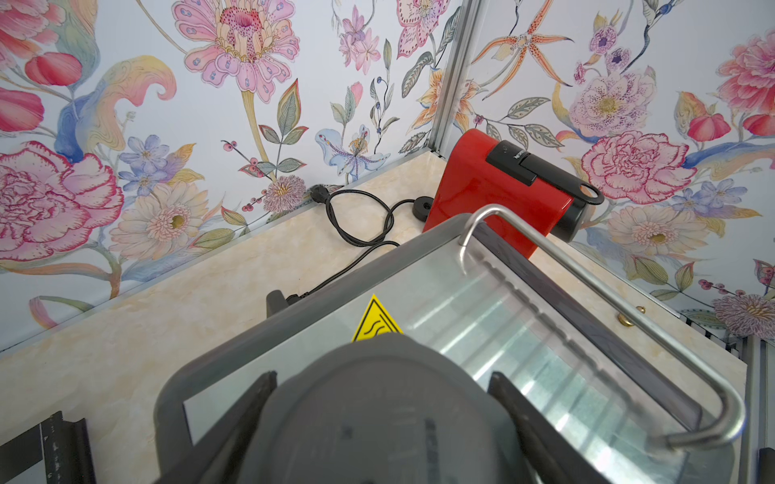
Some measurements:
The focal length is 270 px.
For alignment with the red coffee machine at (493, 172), the direction of travel is right.
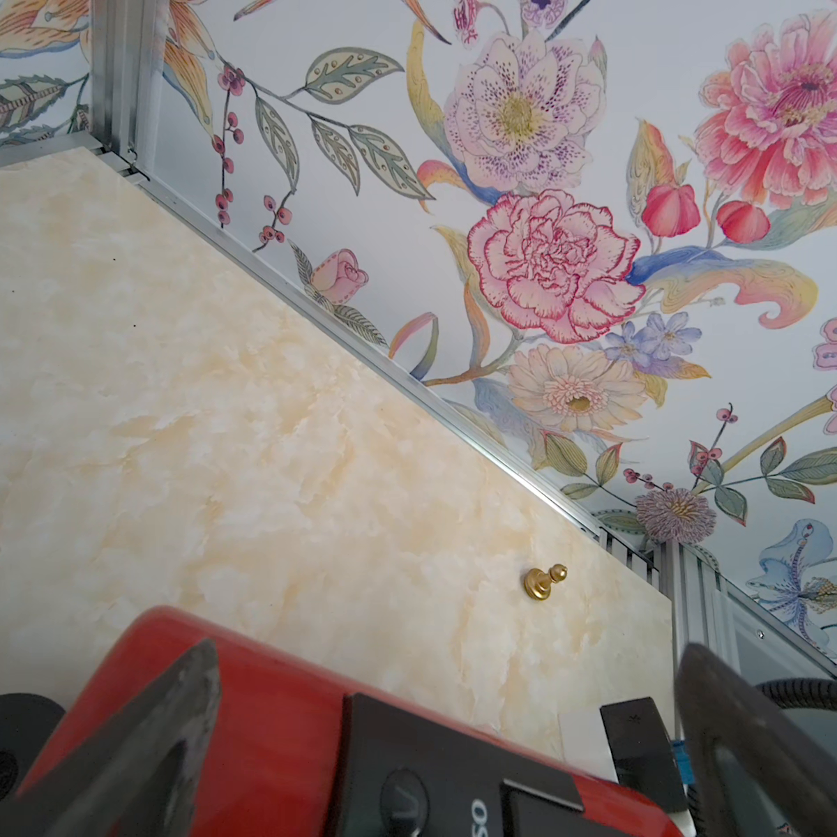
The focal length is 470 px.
For alignment with the red machine at (328, 759), the direction of travel is left.
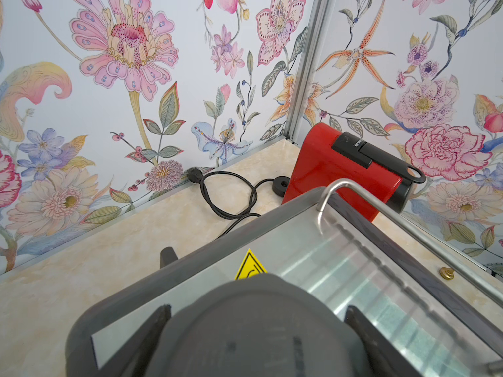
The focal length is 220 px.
For alignment with the red appliance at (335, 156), the direction of travel is right.
